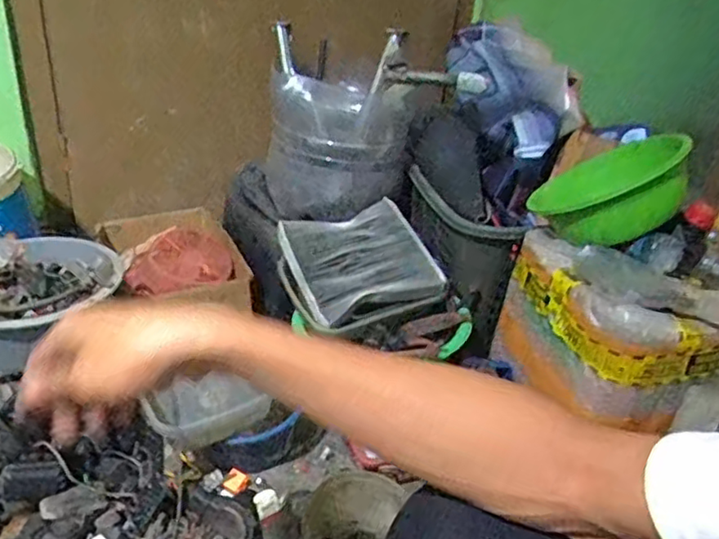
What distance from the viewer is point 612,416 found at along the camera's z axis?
0.834 metres

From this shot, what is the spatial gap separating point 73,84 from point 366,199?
1.744 feet

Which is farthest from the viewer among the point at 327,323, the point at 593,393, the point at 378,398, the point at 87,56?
the point at 87,56

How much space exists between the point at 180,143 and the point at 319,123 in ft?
0.937

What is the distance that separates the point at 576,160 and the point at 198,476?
2.721ft

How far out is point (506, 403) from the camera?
1.207ft

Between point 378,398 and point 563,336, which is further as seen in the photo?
point 563,336

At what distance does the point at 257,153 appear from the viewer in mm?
1193

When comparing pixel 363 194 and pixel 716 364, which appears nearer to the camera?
pixel 716 364

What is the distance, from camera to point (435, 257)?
1047 millimetres

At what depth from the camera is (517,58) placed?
1167 millimetres

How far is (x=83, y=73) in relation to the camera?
3.555ft

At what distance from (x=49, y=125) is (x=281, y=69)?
0.411 m

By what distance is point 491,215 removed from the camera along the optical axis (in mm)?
1097

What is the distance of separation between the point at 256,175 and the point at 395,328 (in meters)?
0.429

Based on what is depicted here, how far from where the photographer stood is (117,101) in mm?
1130

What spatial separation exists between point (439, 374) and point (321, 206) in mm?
754

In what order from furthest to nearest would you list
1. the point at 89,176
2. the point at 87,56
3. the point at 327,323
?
the point at 89,176 > the point at 87,56 > the point at 327,323

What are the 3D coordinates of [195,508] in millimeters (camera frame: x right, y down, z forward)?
(-216, 314, 847)

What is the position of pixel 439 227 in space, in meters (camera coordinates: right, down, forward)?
(0.130, -0.068, 1.047)

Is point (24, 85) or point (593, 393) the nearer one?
point (593, 393)

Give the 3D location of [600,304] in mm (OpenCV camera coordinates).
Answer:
(301, 43, 801)

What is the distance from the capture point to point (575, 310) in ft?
2.775
